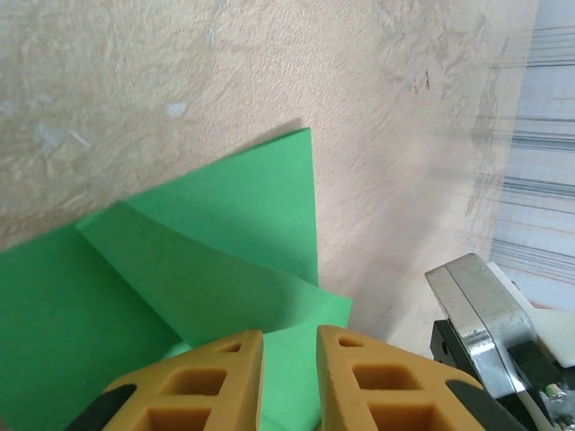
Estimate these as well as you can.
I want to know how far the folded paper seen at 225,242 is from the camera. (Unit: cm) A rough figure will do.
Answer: Its depth is about 10 centimetres.
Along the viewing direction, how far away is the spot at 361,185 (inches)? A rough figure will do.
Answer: Close to 6 inches.
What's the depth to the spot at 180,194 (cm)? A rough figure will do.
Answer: 8 centimetres or so.
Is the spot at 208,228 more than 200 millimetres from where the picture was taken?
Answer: No
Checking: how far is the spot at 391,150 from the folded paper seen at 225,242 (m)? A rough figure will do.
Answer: Roughly 0.11 metres.
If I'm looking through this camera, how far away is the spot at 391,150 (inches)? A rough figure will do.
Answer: About 7 inches from the camera.
